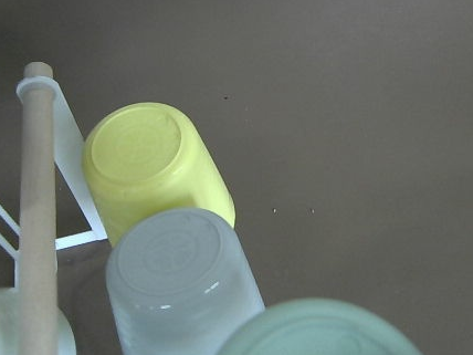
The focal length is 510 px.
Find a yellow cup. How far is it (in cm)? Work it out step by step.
Location: (148, 164)
Endpoints: (94, 198), (209, 155)
Apparent size = √((209 - 94)² + (198 - 155)²) = 123 px
Real size ≈ 5.8 cm
Depth = focal length × real size / apparent size = 510 × 5.8 / 123 = 24.0 cm
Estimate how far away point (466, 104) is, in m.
0.467
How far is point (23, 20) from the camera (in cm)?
53.8
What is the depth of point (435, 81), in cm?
48.4
